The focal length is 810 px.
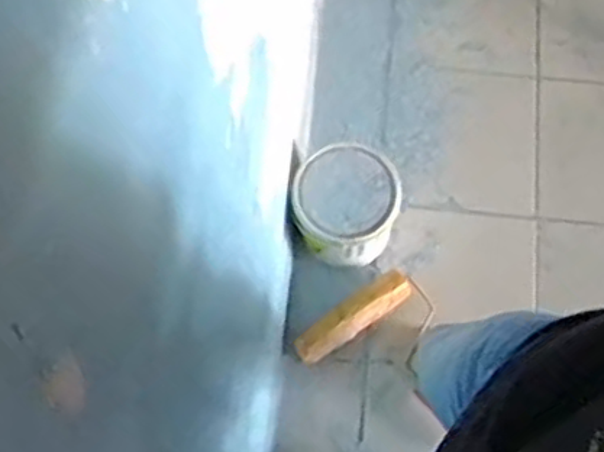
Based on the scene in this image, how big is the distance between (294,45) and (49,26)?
4.057 ft

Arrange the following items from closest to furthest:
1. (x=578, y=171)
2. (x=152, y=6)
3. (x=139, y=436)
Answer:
(x=152, y=6)
(x=139, y=436)
(x=578, y=171)

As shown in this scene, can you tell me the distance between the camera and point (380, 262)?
5.080 ft

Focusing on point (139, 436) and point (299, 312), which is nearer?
point (139, 436)

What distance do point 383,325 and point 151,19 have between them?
1020 millimetres

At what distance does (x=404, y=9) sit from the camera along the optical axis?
165.4cm

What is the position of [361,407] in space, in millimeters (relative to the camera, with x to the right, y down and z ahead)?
(105, 320, 1438)

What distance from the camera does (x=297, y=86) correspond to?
1.54 metres

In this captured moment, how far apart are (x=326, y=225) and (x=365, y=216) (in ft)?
0.22

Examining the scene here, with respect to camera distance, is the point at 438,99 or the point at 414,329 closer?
the point at 414,329

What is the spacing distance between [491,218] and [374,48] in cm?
41.8

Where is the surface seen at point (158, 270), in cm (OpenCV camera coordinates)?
(-10.2, 3.1, 59.0)

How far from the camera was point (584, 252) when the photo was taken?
4.919 ft

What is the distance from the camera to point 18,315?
351 millimetres

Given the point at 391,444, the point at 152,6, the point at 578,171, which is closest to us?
the point at 152,6

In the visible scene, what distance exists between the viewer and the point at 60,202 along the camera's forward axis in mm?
390

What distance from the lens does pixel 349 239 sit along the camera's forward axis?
133.7 centimetres

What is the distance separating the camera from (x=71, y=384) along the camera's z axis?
0.42 metres

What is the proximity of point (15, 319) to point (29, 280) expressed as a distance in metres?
0.02

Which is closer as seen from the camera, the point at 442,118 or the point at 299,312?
the point at 299,312

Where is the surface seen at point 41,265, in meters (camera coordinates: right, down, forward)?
(-0.117, 0.018, 0.373)

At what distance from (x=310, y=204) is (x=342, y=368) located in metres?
0.31

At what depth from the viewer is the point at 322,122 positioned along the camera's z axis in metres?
1.56
